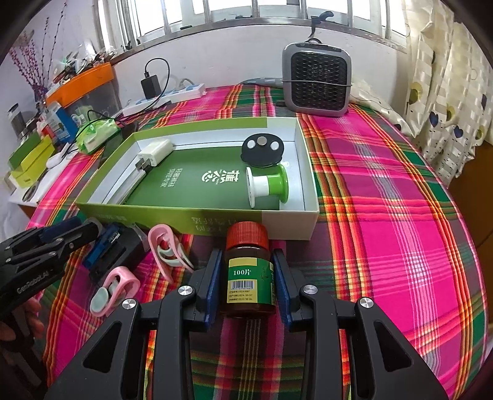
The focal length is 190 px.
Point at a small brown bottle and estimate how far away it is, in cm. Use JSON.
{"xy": [249, 295], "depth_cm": 8.4}
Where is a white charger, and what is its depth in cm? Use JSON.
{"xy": [156, 150], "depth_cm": 21.3}
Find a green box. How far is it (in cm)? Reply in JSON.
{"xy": [295, 218], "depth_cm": 12.0}
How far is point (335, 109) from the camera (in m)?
0.265
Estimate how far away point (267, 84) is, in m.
0.429
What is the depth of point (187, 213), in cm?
12.8
